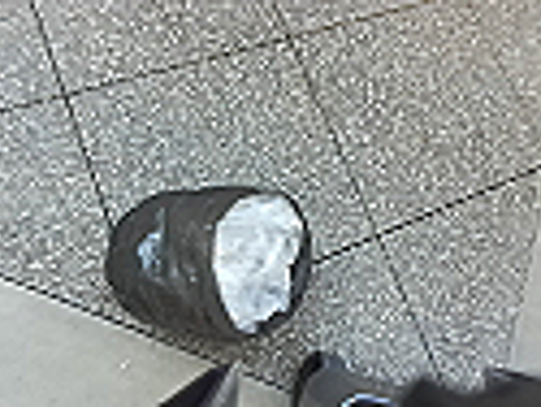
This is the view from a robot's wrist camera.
the trash bag at (175, 261) depth: 645 millimeters
point-to-point distance the trash bag at (175, 261)–the spot at (469, 58): 1007 millimeters
spatial distance the spot at (119, 127) to the spot at (132, 313): 409 millimeters
